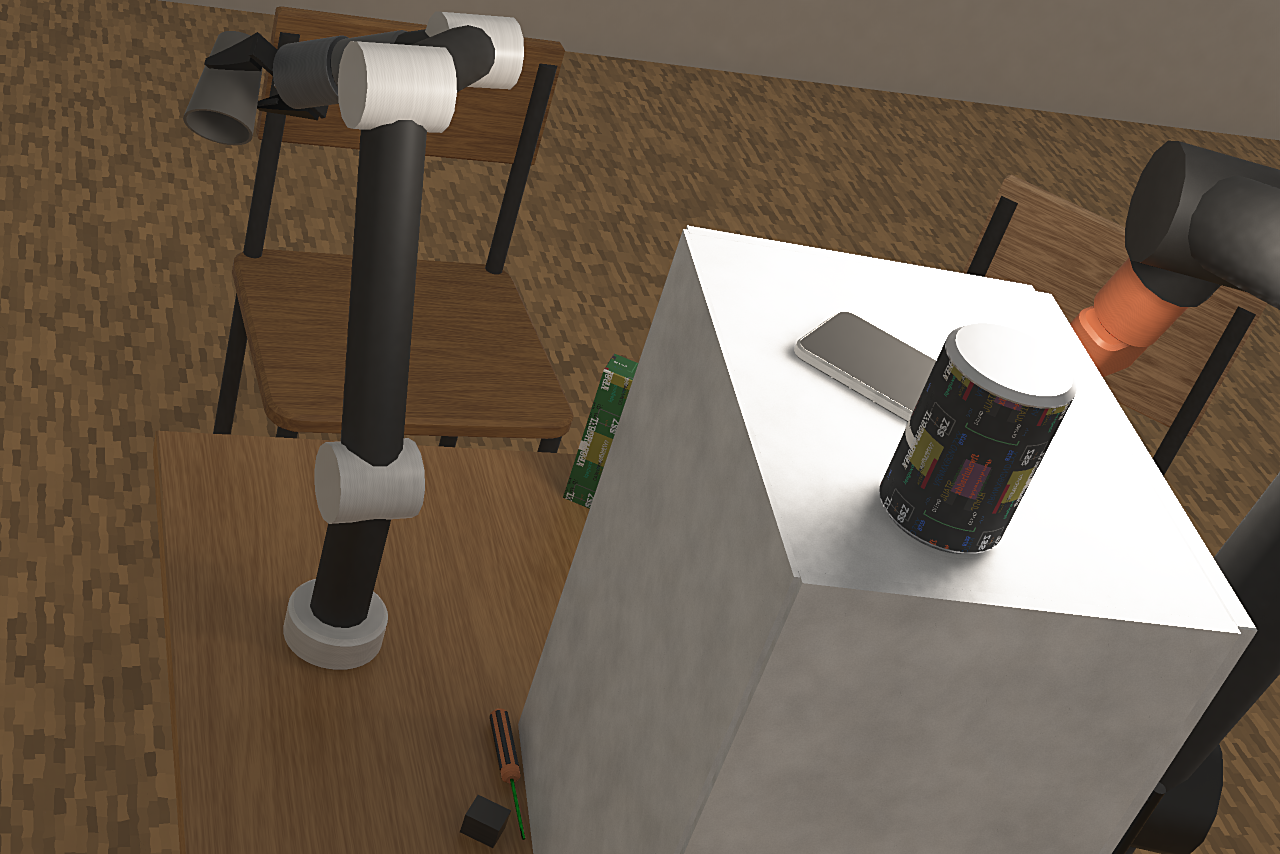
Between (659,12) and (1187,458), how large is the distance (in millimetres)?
1886

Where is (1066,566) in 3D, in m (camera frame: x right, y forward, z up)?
(0.241, 0.961, -0.079)

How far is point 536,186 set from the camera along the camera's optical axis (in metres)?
3.96

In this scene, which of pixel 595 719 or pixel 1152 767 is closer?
pixel 1152 767

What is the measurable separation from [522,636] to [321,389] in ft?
2.94

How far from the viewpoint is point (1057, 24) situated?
509.0cm

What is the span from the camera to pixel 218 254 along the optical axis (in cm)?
336.5

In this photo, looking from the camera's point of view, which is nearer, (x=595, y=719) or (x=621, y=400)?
(x=595, y=719)

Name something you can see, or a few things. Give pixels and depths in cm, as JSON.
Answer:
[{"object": "can", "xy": [976, 437], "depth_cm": 89.3}, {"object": "screwdriver", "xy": [506, 754], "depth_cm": 138.0}]

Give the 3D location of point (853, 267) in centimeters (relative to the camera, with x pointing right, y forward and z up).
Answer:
(14.9, 118.5, 11.1)

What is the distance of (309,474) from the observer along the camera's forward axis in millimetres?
1620

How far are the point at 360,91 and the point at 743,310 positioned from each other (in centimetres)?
34.9

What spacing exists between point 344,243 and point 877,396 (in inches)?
103.30

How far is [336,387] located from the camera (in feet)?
7.66

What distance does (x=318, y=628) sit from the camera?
140.9 cm

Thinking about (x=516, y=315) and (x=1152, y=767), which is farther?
(x=516, y=315)

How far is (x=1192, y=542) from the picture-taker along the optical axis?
3.340 feet

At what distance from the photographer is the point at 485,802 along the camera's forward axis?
132.7cm
